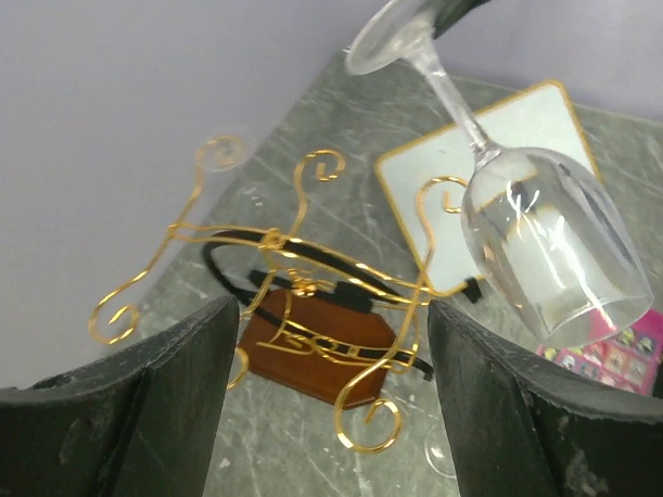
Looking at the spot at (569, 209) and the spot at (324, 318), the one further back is the spot at (324, 318).
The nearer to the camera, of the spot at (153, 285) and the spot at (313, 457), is the spot at (313, 457).
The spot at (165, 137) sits 62 cm from the camera.
